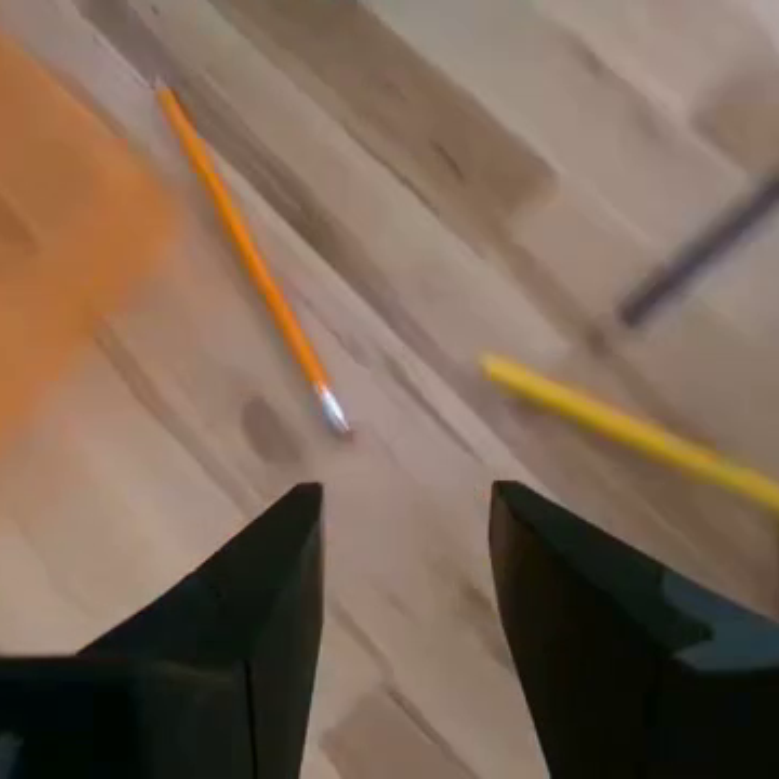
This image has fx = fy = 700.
Looking at the front of a transparency of this image, is the orange pencil located at (249, 258) on the right or left of the yellow pencil located at (706, 468)?
A) right B) left
Answer: B
Would someone who claims the yellow pencil located at (706, 468) lies left of the image centre be mistaken?
A) no B) yes
Answer: B
Drag the orange pencil located at (249, 258) horizontally toward the nearest side edge of the frame. Which of its sides is at the back, left or right?
A) right B) left
Answer: A
